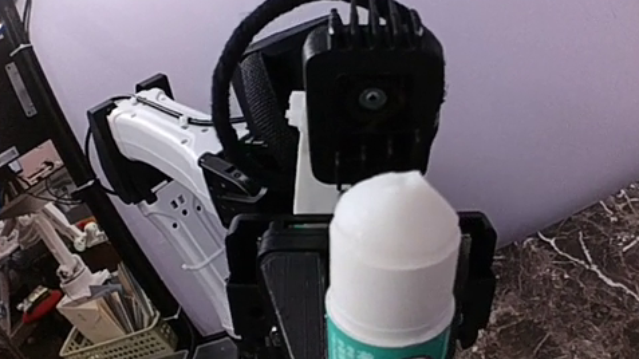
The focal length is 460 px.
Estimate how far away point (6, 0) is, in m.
0.547
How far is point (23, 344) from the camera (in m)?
2.690
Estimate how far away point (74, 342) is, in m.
0.795
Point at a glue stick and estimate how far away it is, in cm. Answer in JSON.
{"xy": [394, 228], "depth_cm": 6.8}
